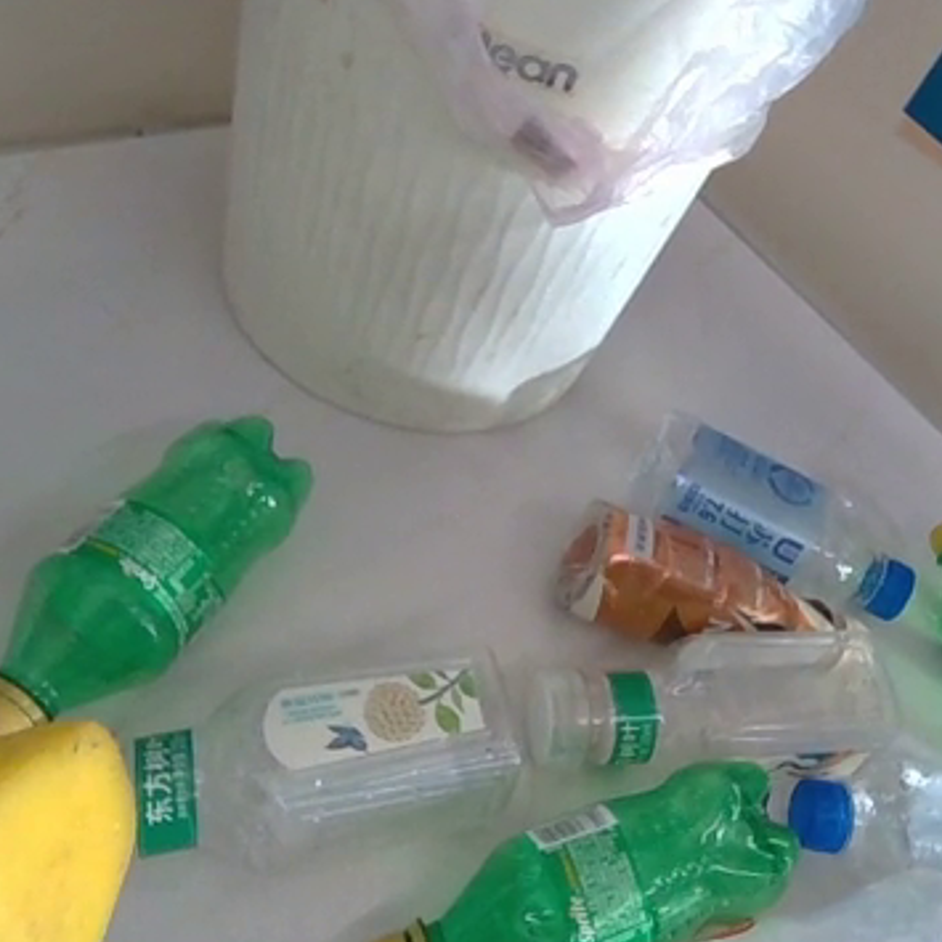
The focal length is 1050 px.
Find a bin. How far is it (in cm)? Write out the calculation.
Pixel: (394, 202)
Opposite edges: (238, 66), (766, 118)
Size in pixels = √((766 − 238)² + (118 − 66)²) = 531 px
Actual size ≈ 22.6 cm
Depth = focal length × actual size / size in pixels = 1050 × 22.6 / 531 = 44.7 cm
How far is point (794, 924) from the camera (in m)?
0.403
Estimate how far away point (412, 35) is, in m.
0.382
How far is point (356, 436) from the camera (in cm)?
53.4
